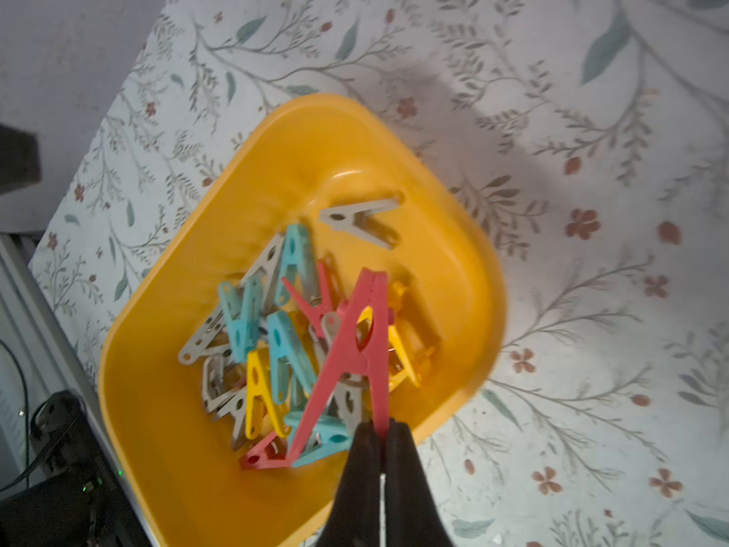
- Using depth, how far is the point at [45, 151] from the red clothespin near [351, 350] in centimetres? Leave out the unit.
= 48.9
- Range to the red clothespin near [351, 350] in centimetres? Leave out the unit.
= 9.9
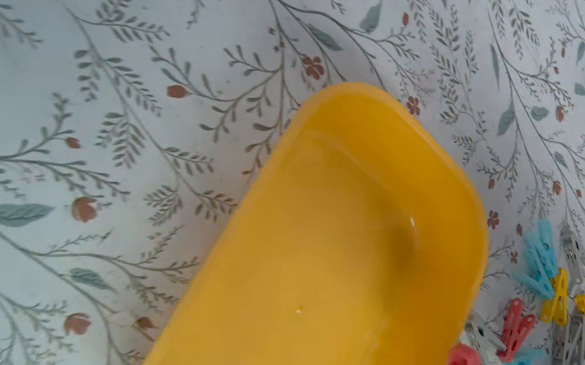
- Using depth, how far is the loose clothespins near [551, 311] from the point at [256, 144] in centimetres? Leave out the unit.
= 33.0
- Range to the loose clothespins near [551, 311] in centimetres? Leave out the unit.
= 37.8
